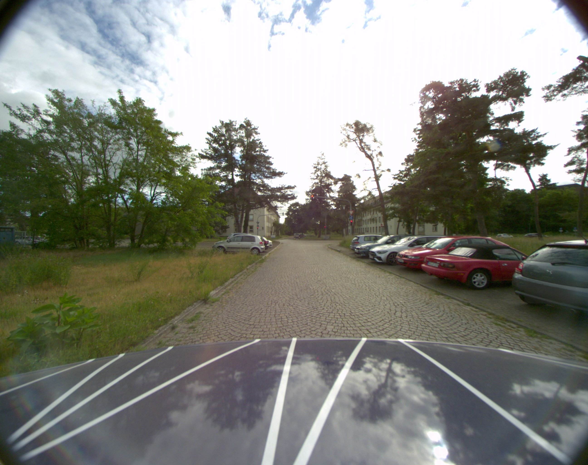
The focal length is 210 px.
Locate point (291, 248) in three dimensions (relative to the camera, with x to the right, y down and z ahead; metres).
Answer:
(-0.41, 1.52, 22.81)

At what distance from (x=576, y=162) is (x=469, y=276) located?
192 ft

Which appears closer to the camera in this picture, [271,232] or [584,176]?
[584,176]

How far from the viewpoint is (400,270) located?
9.65 meters

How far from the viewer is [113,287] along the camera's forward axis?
6384 mm

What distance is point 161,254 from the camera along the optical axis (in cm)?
1223

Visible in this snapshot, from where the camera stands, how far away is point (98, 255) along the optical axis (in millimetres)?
11181

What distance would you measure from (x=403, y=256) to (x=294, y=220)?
208 ft

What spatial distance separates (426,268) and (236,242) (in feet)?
42.3

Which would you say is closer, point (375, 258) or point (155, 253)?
point (375, 258)

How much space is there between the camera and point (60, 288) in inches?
222

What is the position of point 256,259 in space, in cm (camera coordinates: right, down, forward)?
(-224, 143, 1195)

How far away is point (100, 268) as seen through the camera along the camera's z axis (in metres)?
8.85

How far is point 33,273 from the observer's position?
19.2 ft

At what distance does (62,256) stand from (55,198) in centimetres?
322

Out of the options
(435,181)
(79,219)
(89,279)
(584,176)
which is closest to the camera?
(89,279)

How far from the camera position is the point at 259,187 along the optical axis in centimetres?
3336

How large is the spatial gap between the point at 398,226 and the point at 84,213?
67.9 meters

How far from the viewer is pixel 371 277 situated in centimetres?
804

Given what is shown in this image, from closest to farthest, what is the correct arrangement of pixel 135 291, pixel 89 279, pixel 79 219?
pixel 135 291 → pixel 89 279 → pixel 79 219

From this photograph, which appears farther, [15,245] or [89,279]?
[15,245]

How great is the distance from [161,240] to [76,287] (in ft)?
23.4

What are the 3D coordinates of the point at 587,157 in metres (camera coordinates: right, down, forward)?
(49.35, -12.93, 34.83)
